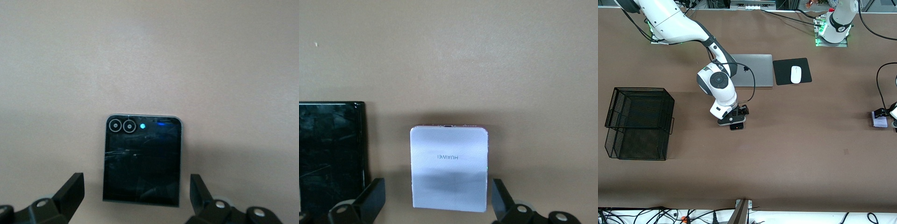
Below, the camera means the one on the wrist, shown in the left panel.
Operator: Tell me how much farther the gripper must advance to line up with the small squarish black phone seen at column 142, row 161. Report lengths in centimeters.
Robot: 0.8cm
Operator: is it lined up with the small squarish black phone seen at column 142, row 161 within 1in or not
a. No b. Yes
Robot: b. Yes
